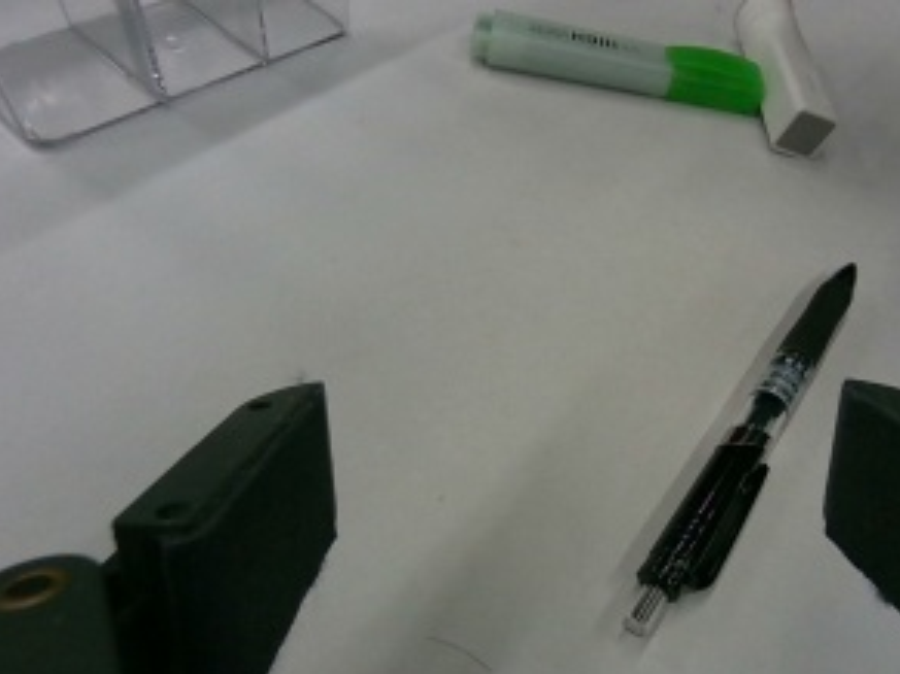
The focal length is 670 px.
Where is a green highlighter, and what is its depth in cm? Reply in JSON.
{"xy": [709, 78], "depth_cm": 27.3}
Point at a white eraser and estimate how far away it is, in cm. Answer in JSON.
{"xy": [796, 106], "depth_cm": 25.6}
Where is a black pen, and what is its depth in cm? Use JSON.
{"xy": [691, 551], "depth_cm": 15.8}
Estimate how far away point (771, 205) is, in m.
0.251
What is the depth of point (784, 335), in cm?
21.4
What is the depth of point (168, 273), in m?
0.188
